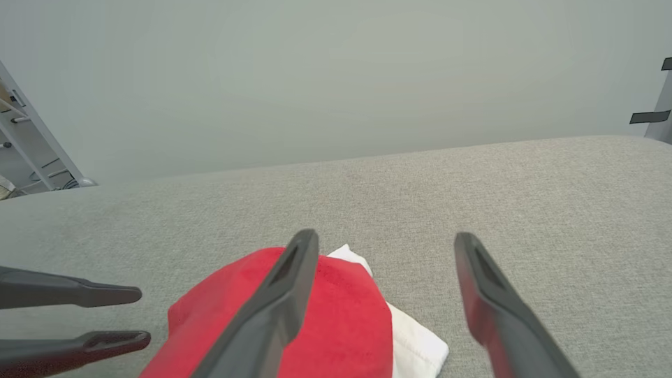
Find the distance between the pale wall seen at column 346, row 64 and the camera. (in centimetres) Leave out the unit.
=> 58.3
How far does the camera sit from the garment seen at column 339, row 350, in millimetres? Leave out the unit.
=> 162
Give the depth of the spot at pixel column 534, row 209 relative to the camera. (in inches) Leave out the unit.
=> 11.7
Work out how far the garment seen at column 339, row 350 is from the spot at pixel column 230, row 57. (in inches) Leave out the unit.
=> 22.3
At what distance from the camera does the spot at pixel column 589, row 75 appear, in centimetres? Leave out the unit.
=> 52.6
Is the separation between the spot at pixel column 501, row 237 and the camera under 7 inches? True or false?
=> False
